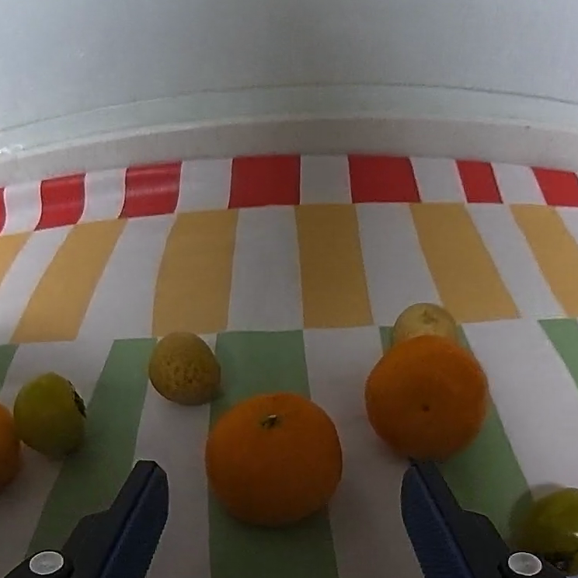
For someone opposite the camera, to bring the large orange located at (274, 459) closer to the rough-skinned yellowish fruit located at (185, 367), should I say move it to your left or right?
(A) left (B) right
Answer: B
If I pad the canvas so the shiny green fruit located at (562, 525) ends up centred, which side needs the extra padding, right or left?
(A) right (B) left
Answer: A
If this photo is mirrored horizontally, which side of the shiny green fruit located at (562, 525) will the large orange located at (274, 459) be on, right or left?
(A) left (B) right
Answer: B
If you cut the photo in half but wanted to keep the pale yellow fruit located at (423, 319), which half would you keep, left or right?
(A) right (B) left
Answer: A
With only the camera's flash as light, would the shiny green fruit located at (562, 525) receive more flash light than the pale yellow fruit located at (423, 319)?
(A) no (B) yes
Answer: B
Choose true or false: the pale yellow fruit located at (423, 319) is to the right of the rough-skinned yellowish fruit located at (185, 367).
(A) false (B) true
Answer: B
